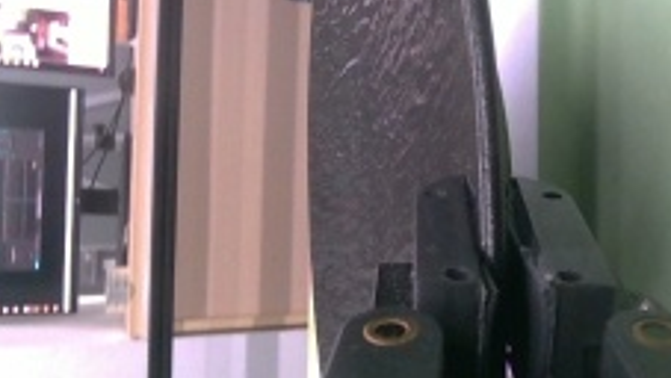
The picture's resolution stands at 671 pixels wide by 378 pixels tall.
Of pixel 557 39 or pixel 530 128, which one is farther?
pixel 530 128

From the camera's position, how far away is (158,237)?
1255 mm

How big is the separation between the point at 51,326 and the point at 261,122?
28.05 inches

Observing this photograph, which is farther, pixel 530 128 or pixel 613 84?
pixel 530 128

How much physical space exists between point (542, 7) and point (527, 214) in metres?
0.16

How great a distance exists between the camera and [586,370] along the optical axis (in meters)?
0.07

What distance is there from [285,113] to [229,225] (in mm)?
307

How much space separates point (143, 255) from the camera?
143.2 centimetres

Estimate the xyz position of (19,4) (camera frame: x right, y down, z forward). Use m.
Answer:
(-0.801, -0.474, 1.768)

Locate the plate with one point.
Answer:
(403,107)

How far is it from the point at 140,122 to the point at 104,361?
20.90 inches

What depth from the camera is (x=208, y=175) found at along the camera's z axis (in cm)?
156.8

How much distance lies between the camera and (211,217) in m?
1.56

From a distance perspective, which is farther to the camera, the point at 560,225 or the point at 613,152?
the point at 613,152

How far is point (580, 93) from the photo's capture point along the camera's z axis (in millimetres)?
220

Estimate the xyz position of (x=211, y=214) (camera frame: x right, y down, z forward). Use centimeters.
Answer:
(-28.5, 5.9, 156.5)

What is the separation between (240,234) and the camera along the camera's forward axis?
62.23 inches

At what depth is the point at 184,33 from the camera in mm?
1561
